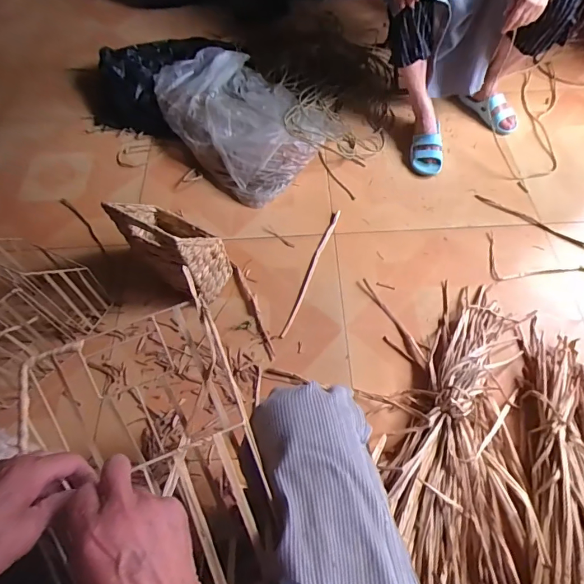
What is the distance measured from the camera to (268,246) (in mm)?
1155

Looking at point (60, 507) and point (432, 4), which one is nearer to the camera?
point (60, 507)

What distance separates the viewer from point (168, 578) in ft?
0.97

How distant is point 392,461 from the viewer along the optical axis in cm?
87.0

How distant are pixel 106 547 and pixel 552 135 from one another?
1.59m

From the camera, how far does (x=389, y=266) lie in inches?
44.11

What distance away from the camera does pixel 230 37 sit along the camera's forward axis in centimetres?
172.5

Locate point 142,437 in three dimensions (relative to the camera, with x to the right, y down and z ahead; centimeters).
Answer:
(-33.4, 32.4, 91.3)

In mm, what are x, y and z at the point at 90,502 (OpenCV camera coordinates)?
(-158, 164, 320)

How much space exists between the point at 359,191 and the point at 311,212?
17.6 cm

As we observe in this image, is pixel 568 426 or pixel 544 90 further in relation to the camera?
pixel 544 90

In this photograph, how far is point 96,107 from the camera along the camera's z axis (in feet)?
4.50

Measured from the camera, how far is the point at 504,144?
131.7 centimetres

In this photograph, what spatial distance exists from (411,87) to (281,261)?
2.117 feet

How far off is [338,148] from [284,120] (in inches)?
7.60

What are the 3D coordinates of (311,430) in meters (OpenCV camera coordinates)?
(0.021, 0.153, 0.456)

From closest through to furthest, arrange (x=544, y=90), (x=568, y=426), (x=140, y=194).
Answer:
(x=568, y=426), (x=140, y=194), (x=544, y=90)

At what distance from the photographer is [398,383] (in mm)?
967

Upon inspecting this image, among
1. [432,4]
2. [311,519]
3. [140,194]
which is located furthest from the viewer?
[140,194]

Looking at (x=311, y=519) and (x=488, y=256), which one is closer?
(x=311, y=519)

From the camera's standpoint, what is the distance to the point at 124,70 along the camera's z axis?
139.5 cm

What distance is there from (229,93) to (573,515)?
54.83 inches

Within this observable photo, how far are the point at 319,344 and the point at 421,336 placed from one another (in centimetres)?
25.0
